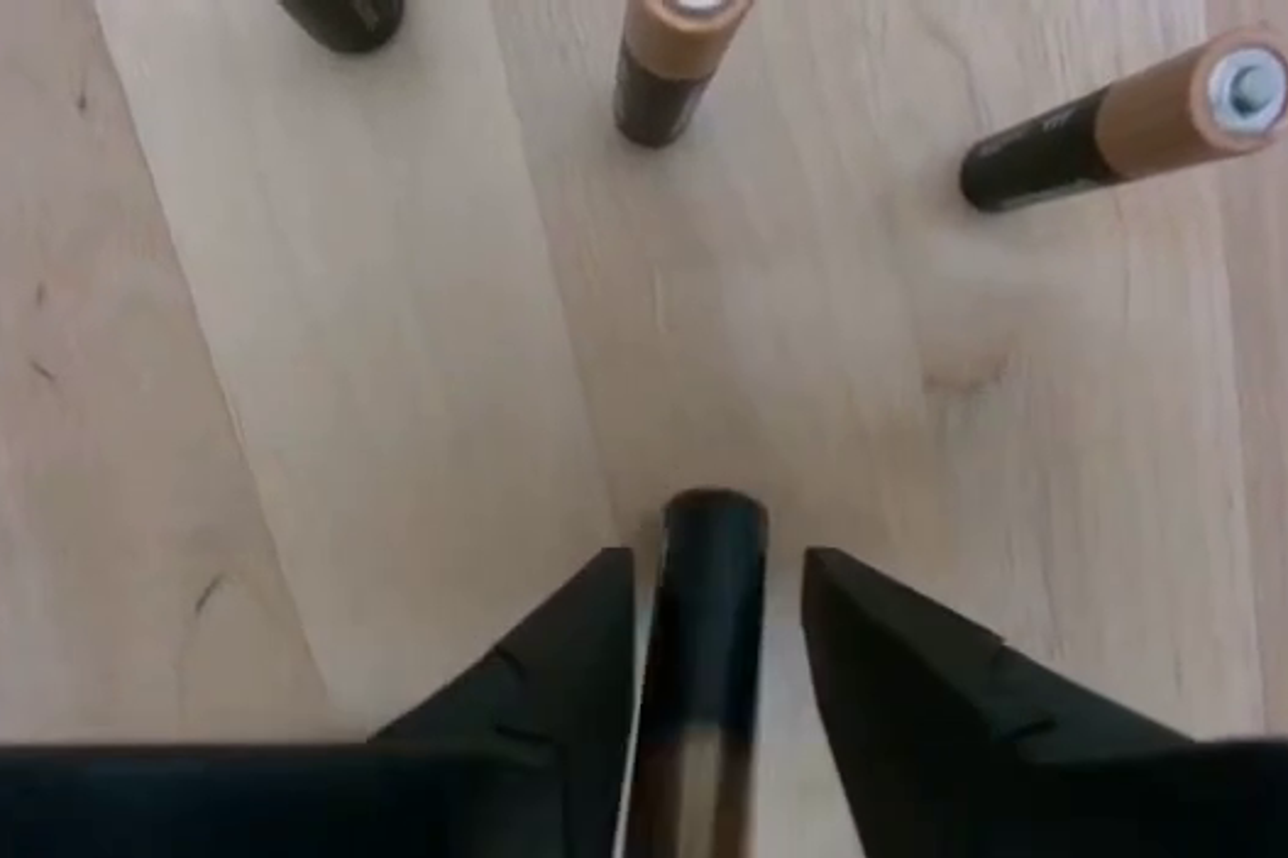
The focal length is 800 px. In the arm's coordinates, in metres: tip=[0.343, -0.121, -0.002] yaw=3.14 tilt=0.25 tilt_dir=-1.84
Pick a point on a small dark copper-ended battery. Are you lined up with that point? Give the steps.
Small dark copper-ended battery: pixel (685, 832)
Going straight down, the gripper lands at: (721, 578)
Gap right in the picture ≈ -0.007 m
Gap up in the picture ≈ -0.023 m
Picture right, in the arm's axes = (cos(yaw), sin(yaw)) = (cos(3.14), sin(3.14)) = (-1.000, 0.002)
Picture up, in the arm's axes = (-sin(yaw), cos(yaw)) = (-0.002, -1.000)
Move = gap right × picture right + gap up × picture up = -0.007 × (-1.000, 0.002) + (-0.023) × (-0.002, -1.000) = (0.007, 0.023) m
Goal = tip + move = (0.343, -0.121) + (0.007, 0.023) = (0.350, -0.098) m
Distance to move = √(0.007² + 0.023²) = 0.024 m
Lined up (within 0.02 m)? 0.024 ≥ 0.02, so no
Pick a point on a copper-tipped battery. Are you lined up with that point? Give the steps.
Copper-tipped battery: pixel (1186, 113)
Going straight down, the gripper lands at: (721, 578)
Gap right in the picture ≈ 0.033 m
Gap up in the picture ≈ 0.051 m
Picture right, in the arm's axes = (cos(yaw), sin(yaw)) = (cos(3.14), sin(3.14)) = (-1.000, 0.002)
Picture up, in the arm's axes = (-sin(yaw), cos(yaw)) = (-0.002, -1.000)
Move = gap right × picture right + gap up × picture up = 0.033 × (-1.000, 0.002) + 0.051 × (-0.002, -1.000) = (-0.033, -0.051) m
Goal = tip + move = (0.343, -0.121) + (-0.033, -0.051) = (0.310, -0.172) m
Distance to move = √((-0.033)² + (-0.051)²) = 0.061 m
Lined up (within 0.02 m)? 0.061 ≥ 0.02, so no
